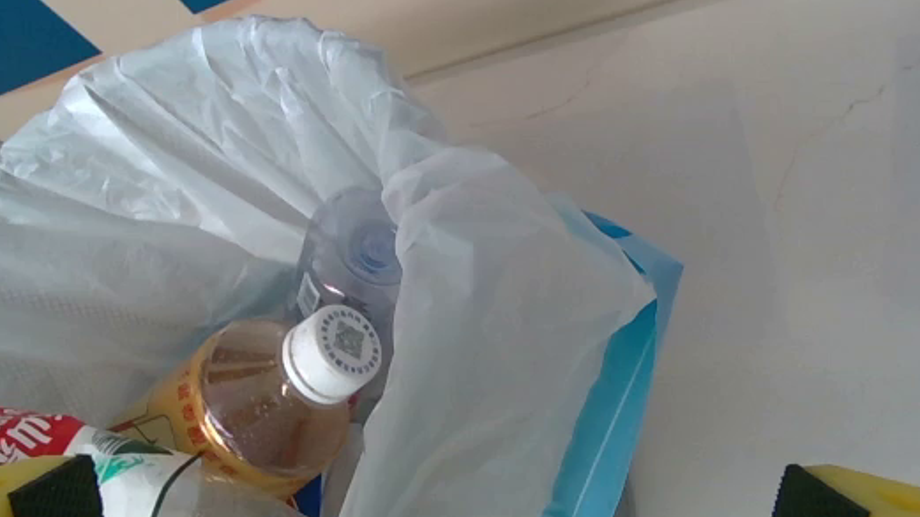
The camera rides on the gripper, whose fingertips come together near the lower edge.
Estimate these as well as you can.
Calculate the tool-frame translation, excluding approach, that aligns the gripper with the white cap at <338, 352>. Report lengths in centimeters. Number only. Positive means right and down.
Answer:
(-3.3, 6.4)
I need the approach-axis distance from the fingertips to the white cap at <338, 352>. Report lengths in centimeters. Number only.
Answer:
12.4
